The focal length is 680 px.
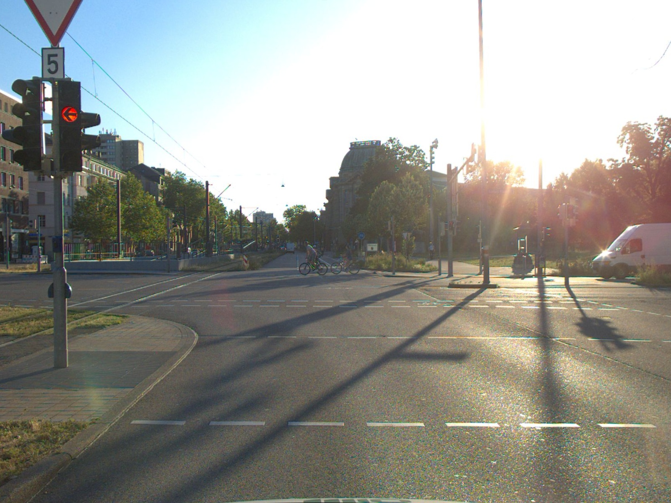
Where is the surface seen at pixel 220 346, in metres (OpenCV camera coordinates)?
(-1.80, 1.43, 10.61)

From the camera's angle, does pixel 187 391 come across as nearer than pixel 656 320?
Yes

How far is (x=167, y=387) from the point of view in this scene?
744 centimetres

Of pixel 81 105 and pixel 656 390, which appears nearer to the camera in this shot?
pixel 656 390

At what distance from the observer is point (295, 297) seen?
21.0m

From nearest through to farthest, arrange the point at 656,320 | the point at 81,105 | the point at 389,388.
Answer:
1. the point at 389,388
2. the point at 81,105
3. the point at 656,320

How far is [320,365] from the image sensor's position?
29.7 feet

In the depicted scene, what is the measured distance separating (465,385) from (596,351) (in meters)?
3.74

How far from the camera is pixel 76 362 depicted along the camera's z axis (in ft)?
29.3

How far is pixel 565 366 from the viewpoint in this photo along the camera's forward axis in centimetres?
906

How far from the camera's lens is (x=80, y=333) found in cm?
1232

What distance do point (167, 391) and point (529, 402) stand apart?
148 inches

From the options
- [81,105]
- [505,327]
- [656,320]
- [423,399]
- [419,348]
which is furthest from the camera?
[656,320]

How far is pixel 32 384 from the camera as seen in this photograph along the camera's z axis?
299 inches

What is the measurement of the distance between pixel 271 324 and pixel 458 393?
6.91 m

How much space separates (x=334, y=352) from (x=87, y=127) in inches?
180

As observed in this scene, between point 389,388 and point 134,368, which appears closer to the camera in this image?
point 389,388

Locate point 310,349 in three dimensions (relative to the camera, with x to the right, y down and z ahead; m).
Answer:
(-0.39, 1.43, 10.31)

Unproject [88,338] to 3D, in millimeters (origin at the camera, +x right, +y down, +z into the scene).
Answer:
(-4173, 1408, 11375)

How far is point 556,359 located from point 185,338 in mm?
5924

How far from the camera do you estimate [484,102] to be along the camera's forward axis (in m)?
27.2

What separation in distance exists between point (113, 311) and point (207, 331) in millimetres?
5390

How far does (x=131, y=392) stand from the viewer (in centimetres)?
710
